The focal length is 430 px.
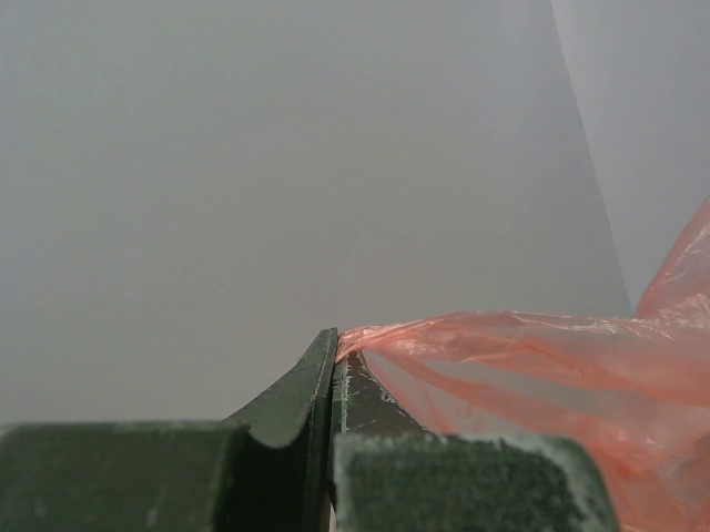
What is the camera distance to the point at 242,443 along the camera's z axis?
0.124 ft

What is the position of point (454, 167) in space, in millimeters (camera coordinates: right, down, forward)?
(153, -169, 717)

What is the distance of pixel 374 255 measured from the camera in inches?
26.76

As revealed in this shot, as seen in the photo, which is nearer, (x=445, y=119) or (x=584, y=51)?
(x=445, y=119)

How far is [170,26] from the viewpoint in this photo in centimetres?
53.0

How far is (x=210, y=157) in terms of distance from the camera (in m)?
0.568

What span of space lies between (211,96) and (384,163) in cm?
26.1

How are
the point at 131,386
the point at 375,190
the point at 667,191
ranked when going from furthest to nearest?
the point at 667,191, the point at 375,190, the point at 131,386

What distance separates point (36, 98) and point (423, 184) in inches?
20.44

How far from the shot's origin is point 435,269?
0.727m

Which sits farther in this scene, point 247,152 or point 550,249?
point 550,249

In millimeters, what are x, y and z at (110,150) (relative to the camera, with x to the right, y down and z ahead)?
(-308, -146, 524)

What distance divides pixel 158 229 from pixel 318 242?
0.218 meters

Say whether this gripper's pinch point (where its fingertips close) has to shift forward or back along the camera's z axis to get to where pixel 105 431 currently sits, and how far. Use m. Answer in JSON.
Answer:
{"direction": "back", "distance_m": 0.115}

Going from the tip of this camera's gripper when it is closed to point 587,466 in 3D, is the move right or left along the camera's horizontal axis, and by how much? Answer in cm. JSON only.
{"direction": "right", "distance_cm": 2.6}

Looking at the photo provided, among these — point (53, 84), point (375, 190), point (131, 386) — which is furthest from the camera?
point (375, 190)

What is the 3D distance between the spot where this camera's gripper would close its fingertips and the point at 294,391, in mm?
57

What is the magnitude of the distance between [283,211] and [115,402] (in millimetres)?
338

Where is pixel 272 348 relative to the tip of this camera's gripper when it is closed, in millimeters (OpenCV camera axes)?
(-124, 92, 486)

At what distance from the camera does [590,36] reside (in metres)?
0.738

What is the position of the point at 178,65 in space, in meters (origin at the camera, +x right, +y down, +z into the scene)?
(-0.232, -0.256, 0.539)

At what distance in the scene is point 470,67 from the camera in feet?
2.304

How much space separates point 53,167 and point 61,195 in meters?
0.033

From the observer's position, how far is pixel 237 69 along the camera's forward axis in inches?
22.29

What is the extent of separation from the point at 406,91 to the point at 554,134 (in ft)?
1.022

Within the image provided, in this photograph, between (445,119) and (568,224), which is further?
(568,224)

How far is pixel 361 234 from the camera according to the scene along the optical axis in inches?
26.24
